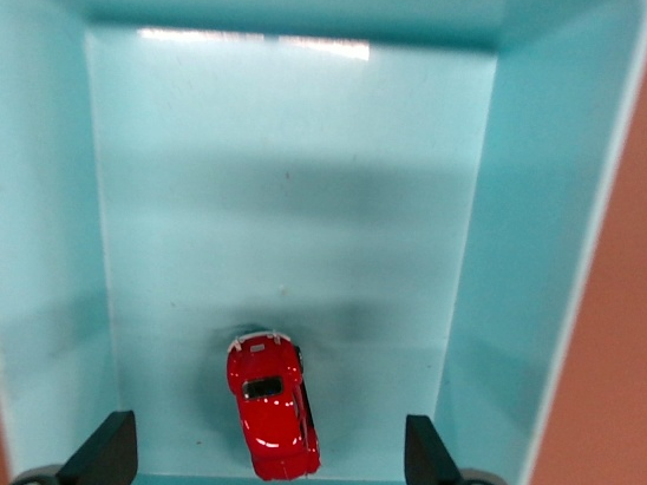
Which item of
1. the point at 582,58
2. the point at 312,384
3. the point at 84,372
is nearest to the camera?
the point at 582,58

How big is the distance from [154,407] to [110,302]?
3.17 inches

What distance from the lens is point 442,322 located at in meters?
0.295

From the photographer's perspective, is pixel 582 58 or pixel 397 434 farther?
pixel 397 434

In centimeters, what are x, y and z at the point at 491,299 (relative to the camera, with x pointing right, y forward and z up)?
(9.0, 24.7, -3.1)

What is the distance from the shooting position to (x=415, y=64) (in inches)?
9.91

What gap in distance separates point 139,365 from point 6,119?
0.169m

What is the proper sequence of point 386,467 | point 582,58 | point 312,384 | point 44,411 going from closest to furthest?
point 582,58, point 44,411, point 312,384, point 386,467

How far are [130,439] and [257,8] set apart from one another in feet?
0.638

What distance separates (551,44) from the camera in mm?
206

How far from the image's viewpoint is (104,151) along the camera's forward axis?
0.831 feet

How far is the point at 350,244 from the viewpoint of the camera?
0.277 meters

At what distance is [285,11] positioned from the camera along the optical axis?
0.222 meters

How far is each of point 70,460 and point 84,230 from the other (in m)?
0.163

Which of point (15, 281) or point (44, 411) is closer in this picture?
point (15, 281)

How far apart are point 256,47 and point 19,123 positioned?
0.120 metres

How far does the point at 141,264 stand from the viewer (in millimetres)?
273

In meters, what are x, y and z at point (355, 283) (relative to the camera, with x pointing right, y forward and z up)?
(0.020, 0.285, -0.026)

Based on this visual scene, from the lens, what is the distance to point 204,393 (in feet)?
0.986

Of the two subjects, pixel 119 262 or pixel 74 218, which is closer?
pixel 74 218

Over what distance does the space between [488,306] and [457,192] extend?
6.8 centimetres

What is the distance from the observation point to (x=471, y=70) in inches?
9.99

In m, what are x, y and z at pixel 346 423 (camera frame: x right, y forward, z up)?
(0.016, 0.313, -0.126)
